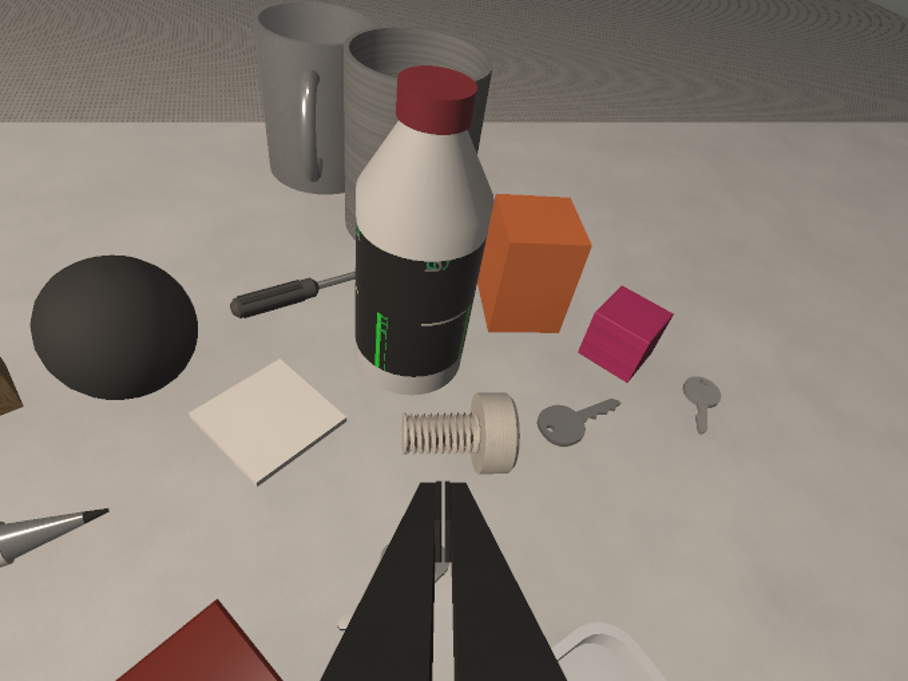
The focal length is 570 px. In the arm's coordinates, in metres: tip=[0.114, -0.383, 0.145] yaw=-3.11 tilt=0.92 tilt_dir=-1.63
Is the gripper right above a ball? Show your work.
Ball: pixel (114, 327)
Where the gripper would land, going straight down: (416, 610)
Gap right in the picture ~ -0.132 m
Gap up in the picture ~ 0.089 m
Picture right, in the arm's axes = (cos(yaw), sin(yaw)) = (cos(-3.11), sin(-3.11)) = (-1.000, -0.032)
Picture up, in the arm's axes = (-sin(yaw), cos(yaw)) = (0.032, -1.000)
Move = gap right * picture right + gap up * picture up = -0.132 * (-1.000, -0.032) + 0.089 * (0.032, -1.000) = (0.135, -0.085) m
Target = tip + move = (0.114, -0.383) + (0.135, -0.085) = (0.249, -0.468) m
Length of the move = sqrt(0.135**2 + (-0.085)**2) = 0.160 m
Lined up (within 0.02 m)? 0.160 >= 0.02, so no
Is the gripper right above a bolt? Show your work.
Bolt: pixel (470, 434)
Where the gripper would land, going straight down: (416, 610)
Gap right in the picture ~ 0.020 m
Gap up in the picture ~ 0.068 m
Picture right, in the arm's axes = (cos(yaw), sin(yaw)) = (cos(-3.11), sin(-3.11)) = (-1.000, -0.032)
Picture up, in the arm's axes = (-sin(yaw), cos(yaw)) = (0.032, -1.000)
Move = gap right * picture right + gap up * picture up = 0.020 * (-1.000, -0.032) + 0.068 * (0.032, -1.000) = (-0.018, -0.069) m
Target = tip + move = (0.114, -0.383) + (-0.018, -0.069) = (0.096, -0.452) m
Length of the move = sqrt((-0.018)**2 + (-0.069)**2) = 0.071 m
Lined up (within 0.02 m)? 0.071 >= 0.02, so no
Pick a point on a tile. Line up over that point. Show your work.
Tile: pixel (268, 420)
Where the gripper would land, going straight down: (416, 610)
Gap right in the picture ~ -0.074 m
Gap up in the picture ~ 0.085 m
Picture right, in the arm's axes = (cos(yaw), sin(yaw)) = (cos(-3.11), sin(-3.11)) = (-1.000, -0.032)
Picture up, in the arm's axes = (-sin(yaw), cos(yaw)) = (0.032, -1.000)
Move = gap right * picture right + gap up * picture up = -0.074 * (-1.000, -0.032) + 0.085 * (0.032, -1.000) = (0.077, -0.083) m
Target = tip + move = (0.114, -0.383) + (0.077, -0.083) = (0.191, -0.466) m
Length of the move = sqrt(0.077**2 + (-0.083)**2) = 0.113 m
Lined up already (within 0.02 m)? 0.113 >= 0.02, so no
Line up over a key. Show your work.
Key: pixel (570, 422)
Where the gripper would land, going straight down: (416, 610)
Gap right in the picture ~ 0.078 m
Gap up in the picture ~ 0.098 m
Picture right, in the arm's axes = (cos(yaw), sin(yaw)) = (cos(-3.11), sin(-3.11)) = (-1.000, -0.032)
Picture up, in the arm's axes = (-sin(yaw), cos(yaw)) = (0.032, -1.000)
Move = gap right * picture right + gap up * picture up = 0.078 * (-1.000, -0.032) + 0.098 * (0.032, -1.000) = (-0.075, -0.100) m
Target = tip + move = (0.114, -0.383) + (-0.075, -0.100) = (0.039, -0.483) m
Length of the move = sqrt((-0.075)**2 + (-0.100)**2) = 0.125 m
Lined up already (within 0.02 m)? 0.125 >= 0.02, so no
